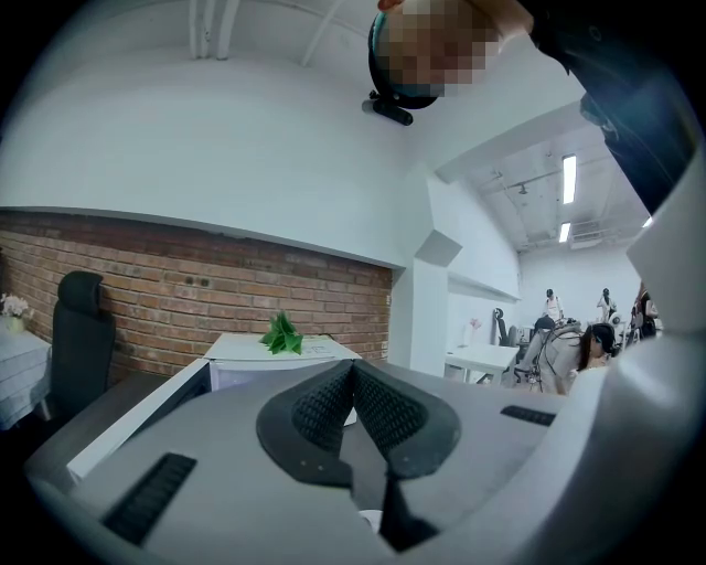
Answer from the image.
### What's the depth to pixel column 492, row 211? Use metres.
roughly 2.755 m

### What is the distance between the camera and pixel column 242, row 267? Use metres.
roughly 0.687 m

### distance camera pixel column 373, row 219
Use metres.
roughly 0.955 m

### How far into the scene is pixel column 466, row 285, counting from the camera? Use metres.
roughly 1.821 m

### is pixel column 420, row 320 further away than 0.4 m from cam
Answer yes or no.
yes

